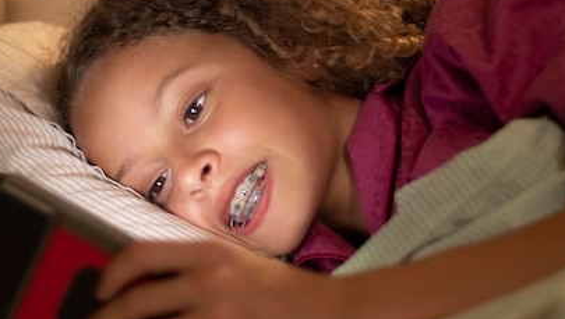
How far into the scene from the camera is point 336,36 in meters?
1.01

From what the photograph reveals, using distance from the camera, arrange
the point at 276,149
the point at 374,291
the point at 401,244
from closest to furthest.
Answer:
the point at 374,291 < the point at 401,244 < the point at 276,149

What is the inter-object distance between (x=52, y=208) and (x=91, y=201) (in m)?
0.28

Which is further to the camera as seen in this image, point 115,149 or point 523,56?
point 115,149

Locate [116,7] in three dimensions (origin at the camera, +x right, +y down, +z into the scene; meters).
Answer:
(-0.17, -0.15, 1.00)

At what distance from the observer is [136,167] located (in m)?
0.91

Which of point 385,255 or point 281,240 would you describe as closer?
point 385,255

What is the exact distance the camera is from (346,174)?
0.98m

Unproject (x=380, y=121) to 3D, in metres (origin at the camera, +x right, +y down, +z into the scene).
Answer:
(0.09, -0.03, 0.91)

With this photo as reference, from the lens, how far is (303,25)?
1.00m

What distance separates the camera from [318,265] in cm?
93

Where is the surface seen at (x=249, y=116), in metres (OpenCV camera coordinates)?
(-0.03, -0.04, 0.89)

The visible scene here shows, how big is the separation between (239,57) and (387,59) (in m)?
0.15

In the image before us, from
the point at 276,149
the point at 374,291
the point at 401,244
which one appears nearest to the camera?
the point at 374,291

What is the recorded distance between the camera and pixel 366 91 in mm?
1011

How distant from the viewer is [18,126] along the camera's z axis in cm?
94

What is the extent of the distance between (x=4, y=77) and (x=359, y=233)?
390 mm

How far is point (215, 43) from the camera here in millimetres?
958

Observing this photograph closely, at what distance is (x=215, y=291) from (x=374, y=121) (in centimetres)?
40

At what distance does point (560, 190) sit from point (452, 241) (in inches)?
3.1

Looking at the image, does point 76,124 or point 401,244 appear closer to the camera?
point 401,244

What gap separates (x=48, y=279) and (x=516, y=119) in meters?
0.36

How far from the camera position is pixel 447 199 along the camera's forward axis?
2.21ft
